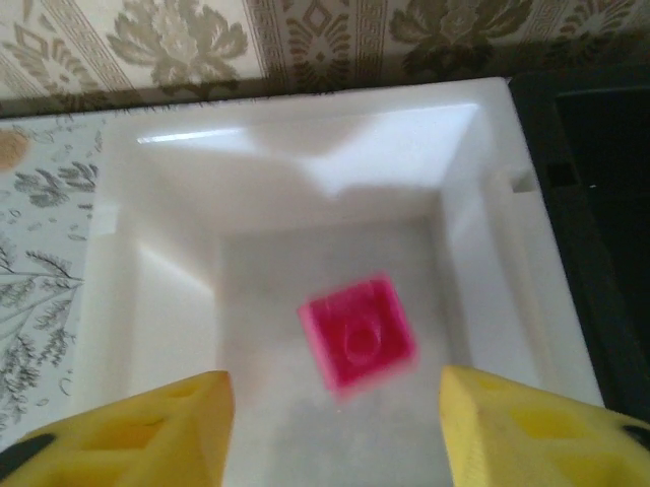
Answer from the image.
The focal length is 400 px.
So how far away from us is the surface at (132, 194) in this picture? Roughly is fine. 11 centimeters
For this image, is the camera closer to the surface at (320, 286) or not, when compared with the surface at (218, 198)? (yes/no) no
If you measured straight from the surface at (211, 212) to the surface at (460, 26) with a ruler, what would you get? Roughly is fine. 16 centimeters
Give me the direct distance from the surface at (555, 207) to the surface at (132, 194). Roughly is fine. 12 centimeters
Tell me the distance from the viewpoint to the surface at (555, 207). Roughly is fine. 10 centimeters
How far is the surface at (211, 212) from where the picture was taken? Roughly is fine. 16 centimeters
